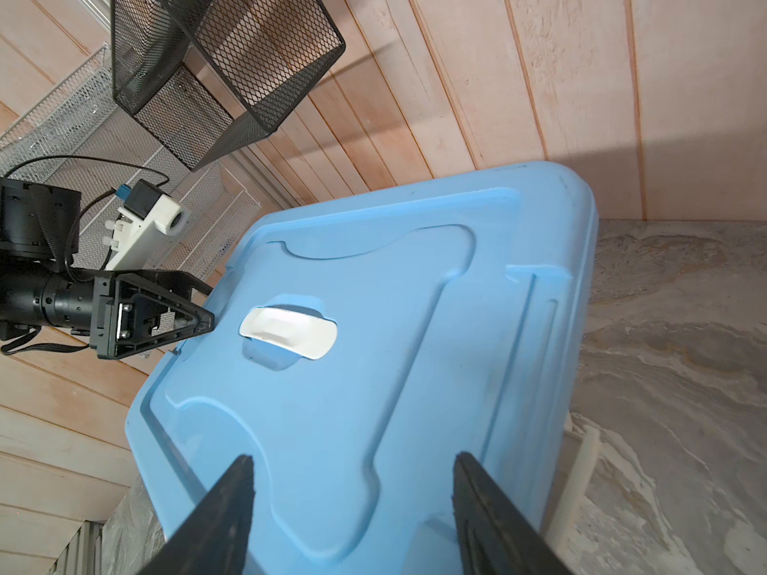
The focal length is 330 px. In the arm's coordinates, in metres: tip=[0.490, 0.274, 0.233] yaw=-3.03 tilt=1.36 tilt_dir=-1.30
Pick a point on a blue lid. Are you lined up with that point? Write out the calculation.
Blue lid: pixel (444, 270)
Spot straight below the gripper: (416, 508)
Offset right in the image ≈ 0.036 m
Offset up in the image ≈ 0.094 m
Image right, in the arm's axes = (cos(yaw), sin(yaw)) = (cos(-3.03), sin(-3.03)) = (-0.994, -0.111)
Image up, in the arm's axes = (-sin(yaw), cos(yaw)) = (0.111, -0.994)
Move = offset right × image right + offset up × image up = 0.036 × (-0.994, -0.111) + 0.094 × (0.111, -0.994) = (-0.025, -0.097) m
Goal = tip + move = (0.490, 0.274) + (-0.025, -0.097) = (0.465, 0.177) m
Length of the move = √((-0.025)² + (-0.097)²) = 0.100 m
Lined up (within 0.02 m)? 0.100 ≥ 0.02, so no
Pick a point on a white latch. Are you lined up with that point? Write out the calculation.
White latch: pixel (301, 332)
Spot straight below the gripper: (416, 508)
Offset right in the image ≈ -0.060 m
Offset up in the image ≈ 0.100 m
Image right, in the arm's axes = (cos(yaw), sin(yaw)) = (cos(-3.03), sin(-3.03)) = (-0.994, -0.111)
Image up, in the arm's axes = (-sin(yaw), cos(yaw)) = (0.111, -0.994)
Move = offset right × image right + offset up × image up = -0.060 × (-0.994, -0.111) + 0.100 × (0.111, -0.994) = (0.071, -0.093) m
Goal = tip + move = (0.490, 0.274) + (0.071, -0.093) = (0.561, 0.181) m
Length of the move = √(0.071² + (-0.093)²) = 0.117 m
Lined up (within 0.02 m)? 0.117 ≥ 0.02, so no
